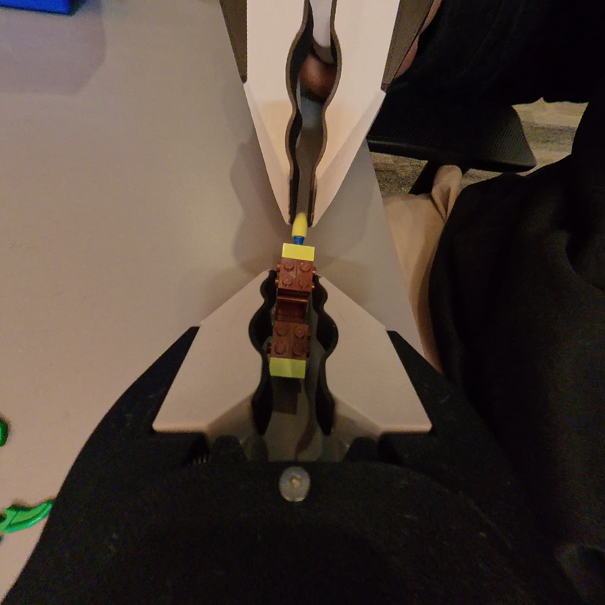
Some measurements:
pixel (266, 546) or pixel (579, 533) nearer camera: pixel (266, 546)
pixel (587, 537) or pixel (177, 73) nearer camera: pixel (587, 537)
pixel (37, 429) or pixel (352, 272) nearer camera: pixel (37, 429)
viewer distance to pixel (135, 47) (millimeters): 178
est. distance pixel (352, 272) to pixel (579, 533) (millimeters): 159
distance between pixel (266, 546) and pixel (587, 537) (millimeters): 161
